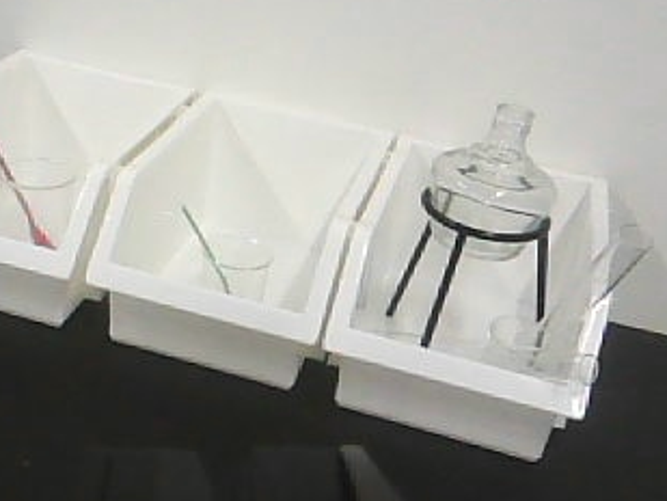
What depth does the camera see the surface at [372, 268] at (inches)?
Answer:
27.7 in
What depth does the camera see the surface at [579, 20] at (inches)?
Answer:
29.2 in
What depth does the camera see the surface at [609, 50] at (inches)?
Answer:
29.3 in
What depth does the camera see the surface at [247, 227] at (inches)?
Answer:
32.7 in
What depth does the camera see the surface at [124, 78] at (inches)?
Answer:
32.5 in
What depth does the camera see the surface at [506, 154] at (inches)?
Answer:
26.0 in
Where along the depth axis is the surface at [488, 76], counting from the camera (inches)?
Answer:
30.3 in
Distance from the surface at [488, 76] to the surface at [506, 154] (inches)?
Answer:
5.0 in
